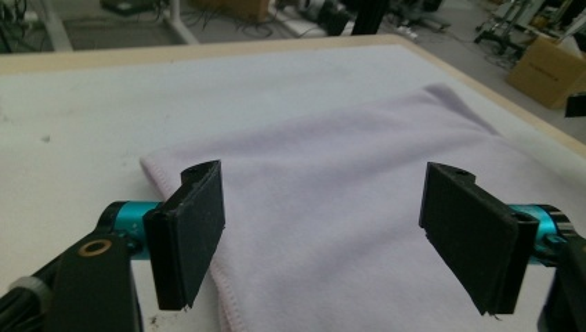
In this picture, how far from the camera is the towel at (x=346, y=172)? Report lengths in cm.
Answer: around 25.5 cm
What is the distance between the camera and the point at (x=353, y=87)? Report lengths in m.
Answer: around 0.368 m
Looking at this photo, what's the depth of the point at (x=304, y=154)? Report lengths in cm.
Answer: around 25.9 cm
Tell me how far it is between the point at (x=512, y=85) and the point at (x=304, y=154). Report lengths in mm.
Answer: around 2888 mm
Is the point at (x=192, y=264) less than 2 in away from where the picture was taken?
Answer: no
